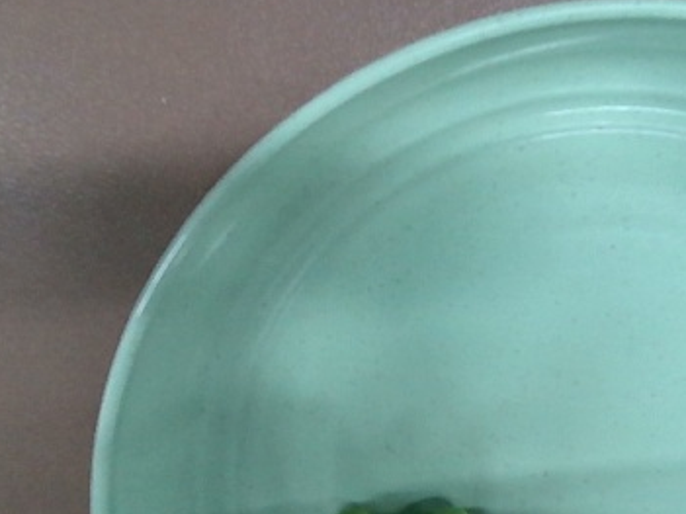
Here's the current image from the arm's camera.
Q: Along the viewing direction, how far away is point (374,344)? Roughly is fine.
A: 0.16 metres
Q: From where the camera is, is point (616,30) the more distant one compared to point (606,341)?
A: no
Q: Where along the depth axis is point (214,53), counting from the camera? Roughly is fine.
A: 0.16 metres
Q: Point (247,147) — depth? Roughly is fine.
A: 0.16 metres
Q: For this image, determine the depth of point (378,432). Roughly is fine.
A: 0.16 metres
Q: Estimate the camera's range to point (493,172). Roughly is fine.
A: 0.15 metres
